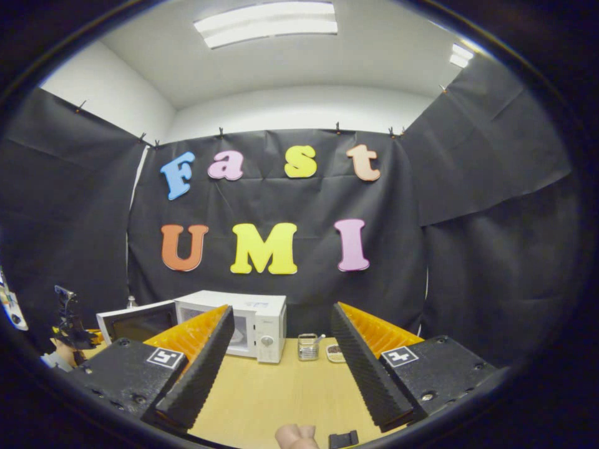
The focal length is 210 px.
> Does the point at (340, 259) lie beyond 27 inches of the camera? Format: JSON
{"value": true}
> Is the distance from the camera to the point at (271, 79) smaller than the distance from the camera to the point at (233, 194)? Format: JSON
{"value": false}
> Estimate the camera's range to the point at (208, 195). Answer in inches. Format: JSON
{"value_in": 39.3}
